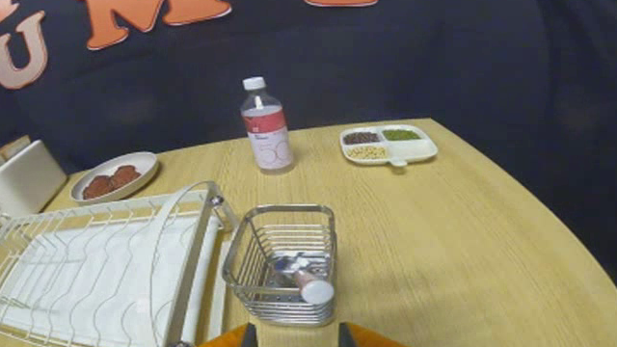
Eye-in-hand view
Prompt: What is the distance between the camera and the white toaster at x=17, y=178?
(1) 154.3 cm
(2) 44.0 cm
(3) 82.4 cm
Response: 2

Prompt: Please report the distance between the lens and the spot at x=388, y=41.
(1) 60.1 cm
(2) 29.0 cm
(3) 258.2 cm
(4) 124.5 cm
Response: 1

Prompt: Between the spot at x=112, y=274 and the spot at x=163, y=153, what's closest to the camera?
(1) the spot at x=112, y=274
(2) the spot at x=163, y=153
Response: 1

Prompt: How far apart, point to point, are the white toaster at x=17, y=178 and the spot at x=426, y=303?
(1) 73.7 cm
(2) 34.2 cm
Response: 1

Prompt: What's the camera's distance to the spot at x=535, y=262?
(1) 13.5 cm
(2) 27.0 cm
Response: 2

